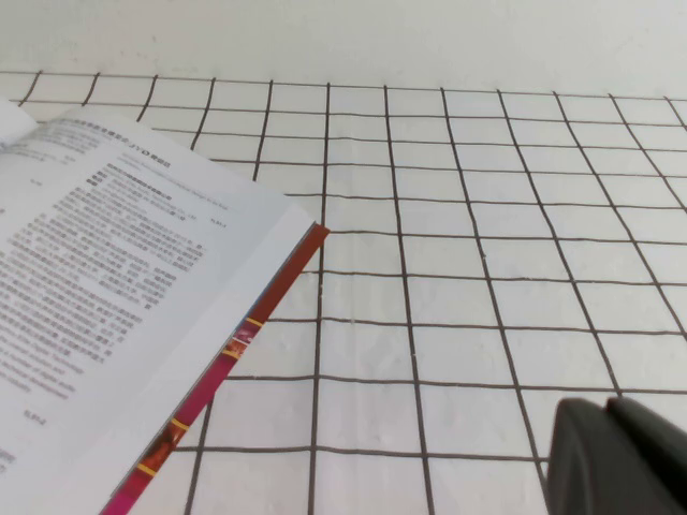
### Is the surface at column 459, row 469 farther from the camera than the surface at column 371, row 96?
No

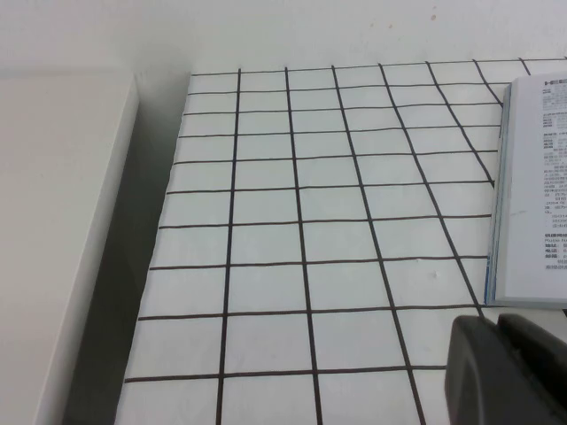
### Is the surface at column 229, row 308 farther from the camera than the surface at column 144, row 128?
No

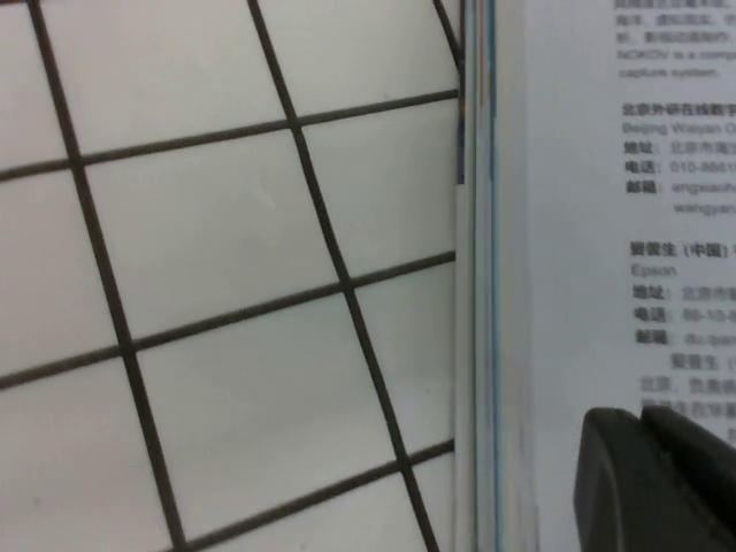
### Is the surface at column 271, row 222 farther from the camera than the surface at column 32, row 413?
Yes

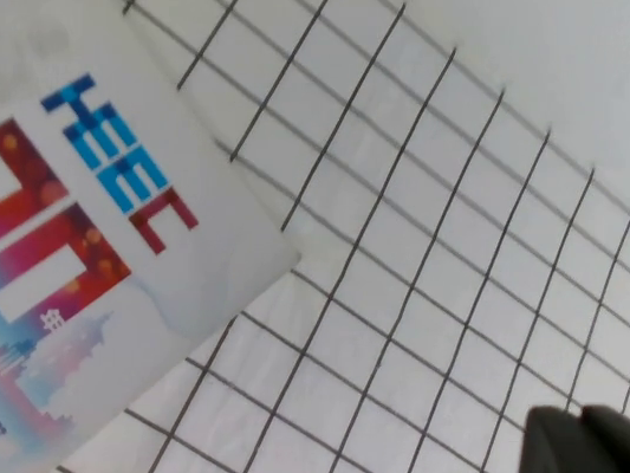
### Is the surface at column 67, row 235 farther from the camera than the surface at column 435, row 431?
No

